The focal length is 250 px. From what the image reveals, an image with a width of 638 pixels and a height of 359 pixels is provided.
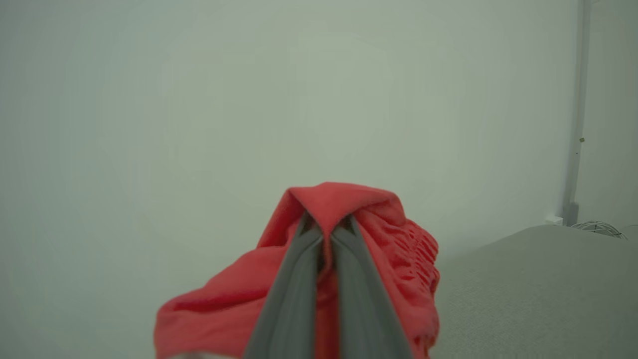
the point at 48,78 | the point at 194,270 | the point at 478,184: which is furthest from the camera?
the point at 478,184

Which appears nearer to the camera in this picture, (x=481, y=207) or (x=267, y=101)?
(x=267, y=101)

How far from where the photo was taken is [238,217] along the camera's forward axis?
24.09 inches

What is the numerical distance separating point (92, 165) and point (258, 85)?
0.382m

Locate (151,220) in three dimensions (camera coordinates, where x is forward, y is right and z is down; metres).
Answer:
(0.557, -0.385, 0.097)

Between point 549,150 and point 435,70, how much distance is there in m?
0.572

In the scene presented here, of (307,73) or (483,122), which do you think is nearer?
(307,73)

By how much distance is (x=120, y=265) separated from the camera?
1.832 ft

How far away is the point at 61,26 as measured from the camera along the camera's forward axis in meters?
0.408

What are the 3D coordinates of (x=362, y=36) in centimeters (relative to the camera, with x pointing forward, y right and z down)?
(58.2, 10.6, -33.8)

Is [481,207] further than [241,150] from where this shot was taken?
Yes

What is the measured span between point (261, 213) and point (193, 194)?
0.545 ft

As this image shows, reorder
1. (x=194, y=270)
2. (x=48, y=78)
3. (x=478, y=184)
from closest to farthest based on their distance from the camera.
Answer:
1. (x=48, y=78)
2. (x=194, y=270)
3. (x=478, y=184)

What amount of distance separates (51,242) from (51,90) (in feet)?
1.043

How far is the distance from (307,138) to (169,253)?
43.8cm

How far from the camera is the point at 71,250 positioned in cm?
51.5

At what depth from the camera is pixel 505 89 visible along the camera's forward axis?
28.80 inches

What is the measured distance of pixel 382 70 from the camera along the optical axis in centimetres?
61.4

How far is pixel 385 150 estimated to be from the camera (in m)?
0.675

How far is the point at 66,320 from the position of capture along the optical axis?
0.543 meters

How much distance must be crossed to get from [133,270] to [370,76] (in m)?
0.744

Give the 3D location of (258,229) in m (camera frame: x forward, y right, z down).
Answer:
(0.626, -0.152, 0.132)

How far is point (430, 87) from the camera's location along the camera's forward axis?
0.657 metres
